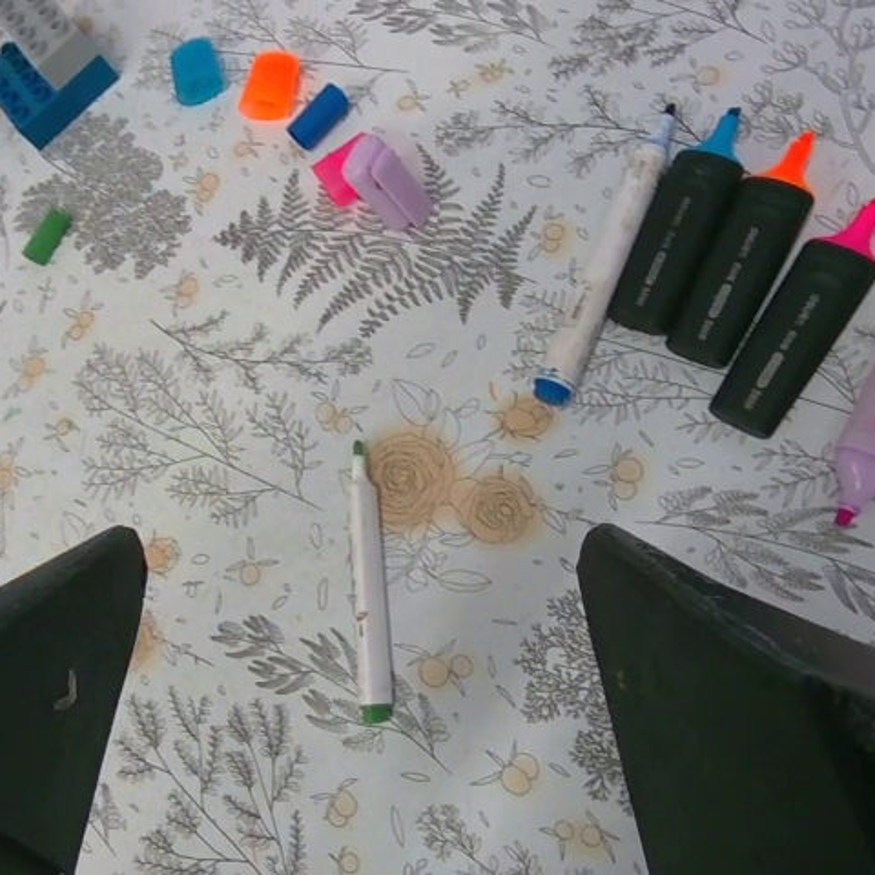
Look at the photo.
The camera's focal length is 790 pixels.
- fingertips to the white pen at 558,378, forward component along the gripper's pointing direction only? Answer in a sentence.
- It's 13.3 cm.
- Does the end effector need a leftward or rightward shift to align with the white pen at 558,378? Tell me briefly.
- From what I can see, right.
